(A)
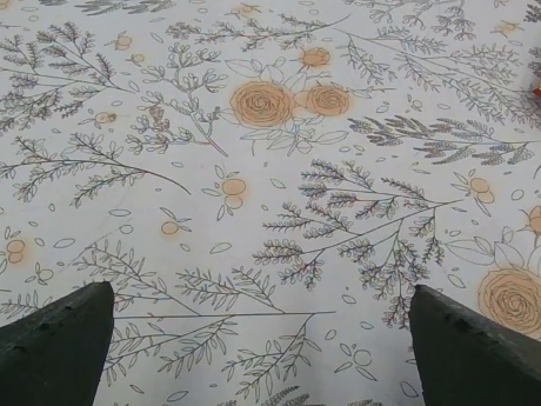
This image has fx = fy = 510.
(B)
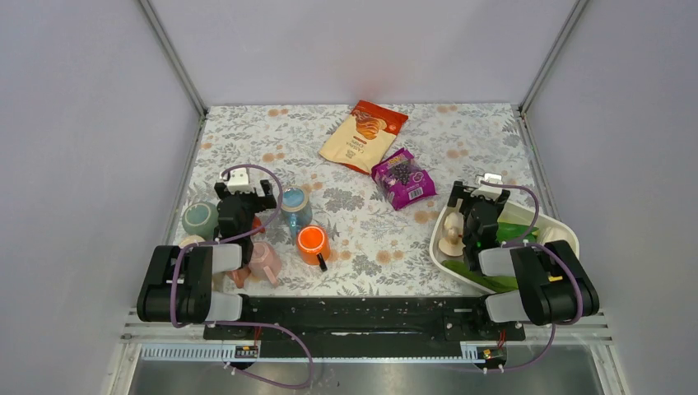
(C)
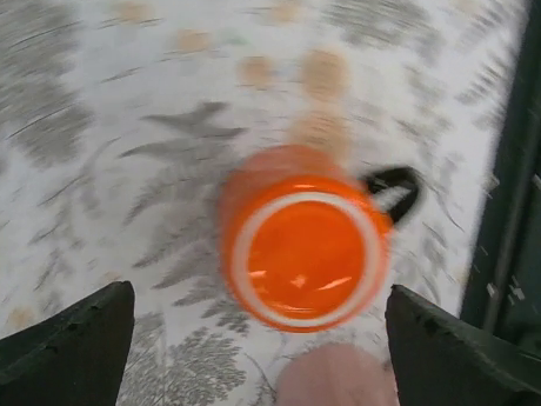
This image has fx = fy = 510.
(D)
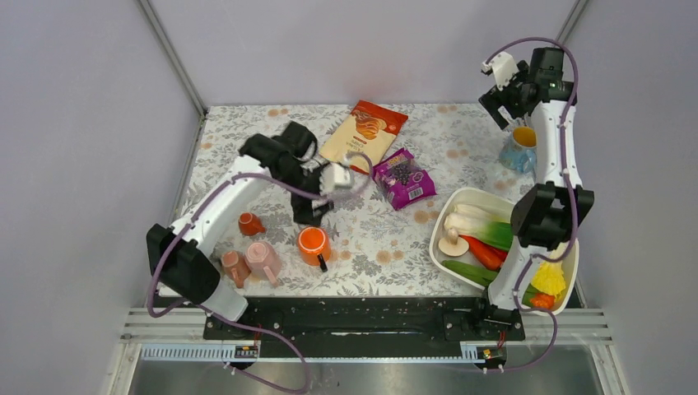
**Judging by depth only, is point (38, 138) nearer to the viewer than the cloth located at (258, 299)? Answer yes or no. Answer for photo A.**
no

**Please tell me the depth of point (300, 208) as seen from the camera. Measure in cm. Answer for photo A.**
Somewhere near 27.5 centimeters.

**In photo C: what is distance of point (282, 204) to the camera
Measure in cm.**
Approximately 23.6 centimeters.

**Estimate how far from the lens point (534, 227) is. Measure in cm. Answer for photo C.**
34.3 centimeters.

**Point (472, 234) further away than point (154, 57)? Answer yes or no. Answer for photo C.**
yes

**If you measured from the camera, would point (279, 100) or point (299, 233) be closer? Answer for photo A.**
The closer one is point (299, 233).

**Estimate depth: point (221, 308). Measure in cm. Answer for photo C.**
Its depth is about 34.0 centimeters.

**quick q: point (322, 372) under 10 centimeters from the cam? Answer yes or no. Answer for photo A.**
no

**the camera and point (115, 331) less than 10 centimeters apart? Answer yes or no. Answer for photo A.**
no

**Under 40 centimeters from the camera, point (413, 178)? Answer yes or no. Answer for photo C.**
yes

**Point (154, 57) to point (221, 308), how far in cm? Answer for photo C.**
Approximately 16.5 centimeters.

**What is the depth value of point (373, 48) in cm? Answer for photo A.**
I'd estimate 35.0 centimeters.

